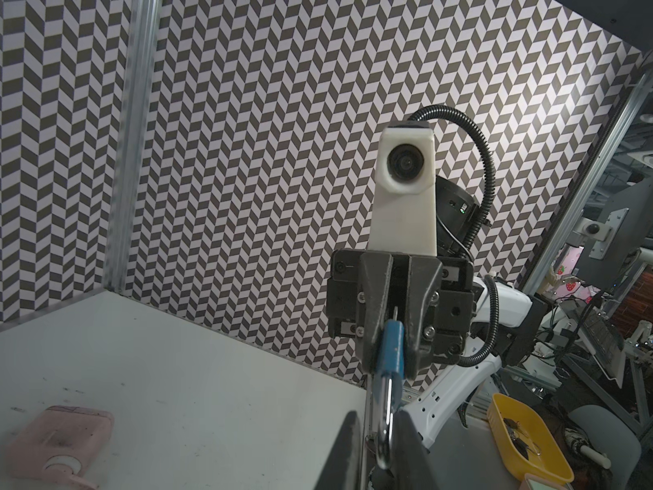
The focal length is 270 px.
### I'd like the distance from the camera to the surface at (377,361). Say it as you would aloud.
four inches

### Guess how far the surface at (260,80) is from the lens. Say it as you would aloud.
twenty-six inches

### So is the surface at (311,226) further from the camera than 60 inches, would you say? (Y/N)
N

### What distance is there between the surface at (311,226) and the surface at (260,80)? Say it as you would aloud.
twelve inches

### Is the surface at (409,81) or the surface at (429,312) the nearer one?
the surface at (429,312)

